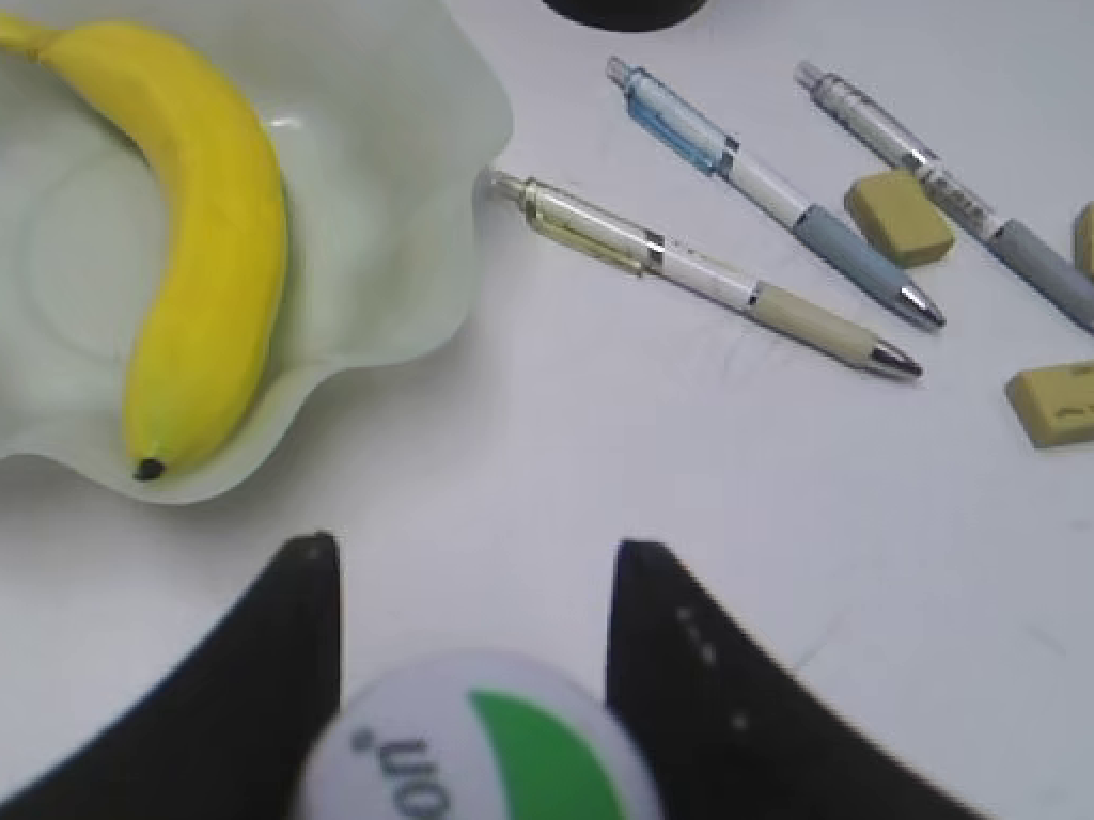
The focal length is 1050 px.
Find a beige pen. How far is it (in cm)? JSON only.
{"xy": [563, 216], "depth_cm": 34.3}
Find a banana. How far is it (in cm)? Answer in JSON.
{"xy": [201, 344], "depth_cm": 26.1}
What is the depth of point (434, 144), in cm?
31.5
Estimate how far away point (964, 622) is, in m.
0.282
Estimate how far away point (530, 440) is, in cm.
30.6
